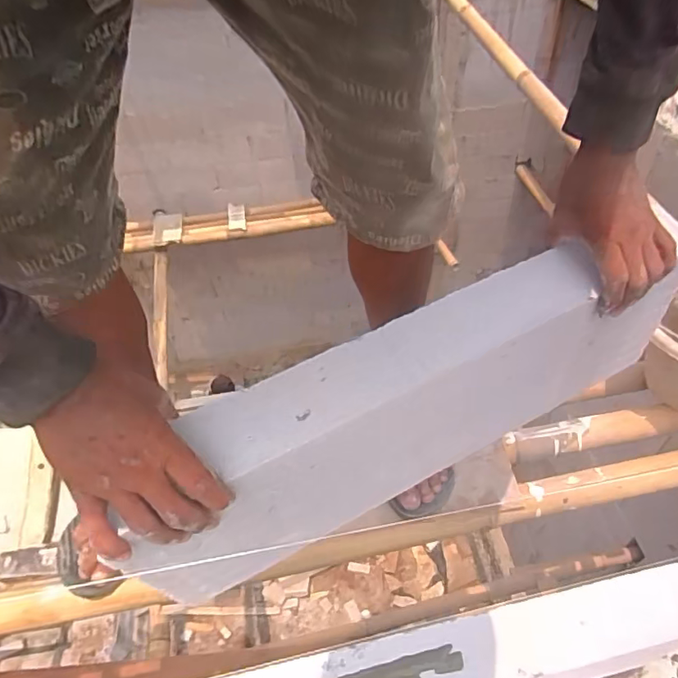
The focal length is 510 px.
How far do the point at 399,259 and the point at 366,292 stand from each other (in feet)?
0.19

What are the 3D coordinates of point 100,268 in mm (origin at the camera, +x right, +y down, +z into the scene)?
(-216, -61, 529)

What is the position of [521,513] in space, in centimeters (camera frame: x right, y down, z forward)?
(27.0, 25.7, 69.9)

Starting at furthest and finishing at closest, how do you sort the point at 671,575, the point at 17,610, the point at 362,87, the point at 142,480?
the point at 17,610 > the point at 671,575 > the point at 362,87 > the point at 142,480

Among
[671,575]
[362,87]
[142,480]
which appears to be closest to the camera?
[142,480]

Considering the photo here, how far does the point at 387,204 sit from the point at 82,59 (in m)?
0.26

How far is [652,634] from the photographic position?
454 mm

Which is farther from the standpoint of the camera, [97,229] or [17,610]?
[17,610]

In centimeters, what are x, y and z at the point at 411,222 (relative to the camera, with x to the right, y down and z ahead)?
(7.8, -11.6, 53.4)

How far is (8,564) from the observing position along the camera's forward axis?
0.70 metres

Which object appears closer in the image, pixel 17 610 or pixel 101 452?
pixel 101 452

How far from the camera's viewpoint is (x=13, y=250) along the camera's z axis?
458 millimetres

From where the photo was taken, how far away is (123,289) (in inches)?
22.82

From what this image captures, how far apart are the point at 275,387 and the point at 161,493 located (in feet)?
0.37

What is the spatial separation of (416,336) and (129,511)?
0.841ft

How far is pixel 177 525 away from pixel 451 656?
0.31 metres

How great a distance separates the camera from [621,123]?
439mm

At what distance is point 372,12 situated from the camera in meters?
0.41

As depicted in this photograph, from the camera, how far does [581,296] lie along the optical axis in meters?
0.45

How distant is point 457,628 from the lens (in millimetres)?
488

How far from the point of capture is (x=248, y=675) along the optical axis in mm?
493

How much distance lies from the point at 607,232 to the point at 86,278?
47.3 centimetres

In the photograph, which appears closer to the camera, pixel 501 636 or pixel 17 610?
pixel 501 636
